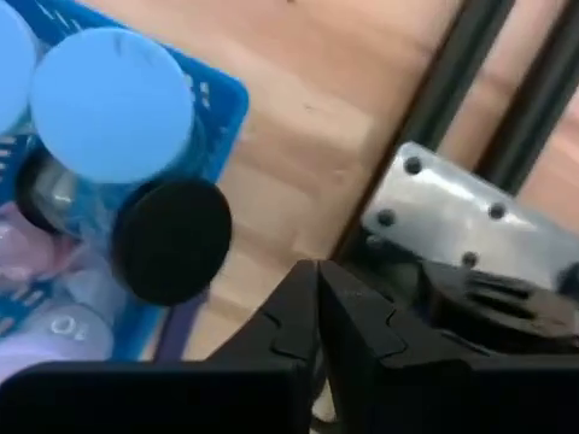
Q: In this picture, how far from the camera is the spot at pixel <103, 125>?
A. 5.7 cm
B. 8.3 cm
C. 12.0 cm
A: C. 12.0 cm
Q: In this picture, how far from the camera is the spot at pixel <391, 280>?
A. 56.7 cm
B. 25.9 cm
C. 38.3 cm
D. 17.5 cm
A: D. 17.5 cm
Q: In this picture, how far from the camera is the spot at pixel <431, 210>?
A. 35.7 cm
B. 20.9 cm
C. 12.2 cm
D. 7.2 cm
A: B. 20.9 cm
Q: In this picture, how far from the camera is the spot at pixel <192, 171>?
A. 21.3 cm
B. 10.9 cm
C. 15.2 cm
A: C. 15.2 cm
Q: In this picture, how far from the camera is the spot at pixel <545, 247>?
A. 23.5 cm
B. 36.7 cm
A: A. 23.5 cm
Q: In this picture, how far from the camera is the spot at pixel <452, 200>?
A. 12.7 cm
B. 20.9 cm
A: B. 20.9 cm
